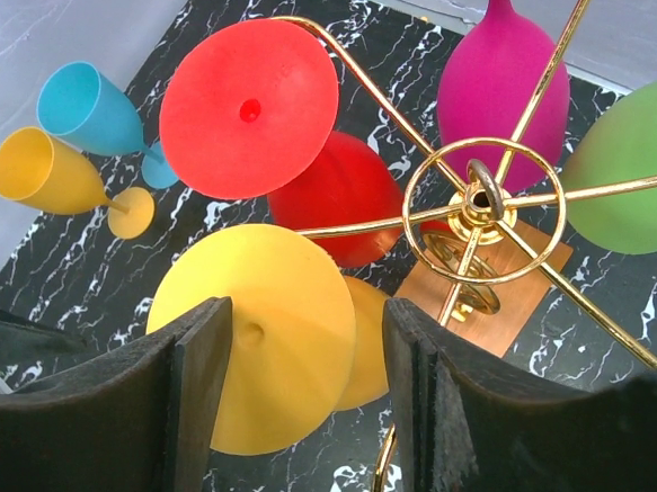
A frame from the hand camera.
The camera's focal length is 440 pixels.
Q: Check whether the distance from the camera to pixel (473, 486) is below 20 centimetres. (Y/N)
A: Y.
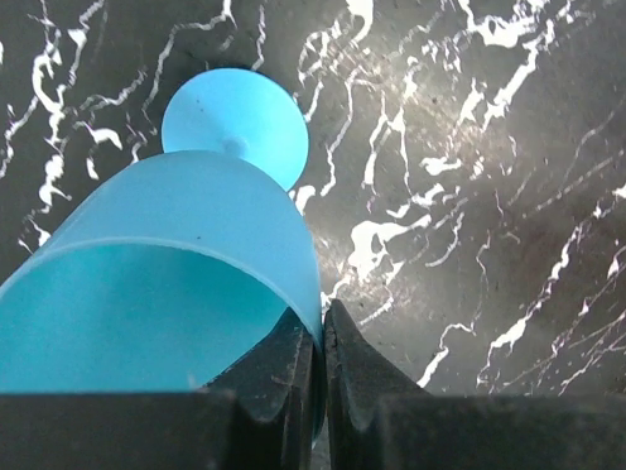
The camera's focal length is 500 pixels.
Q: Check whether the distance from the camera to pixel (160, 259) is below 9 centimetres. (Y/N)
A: N.
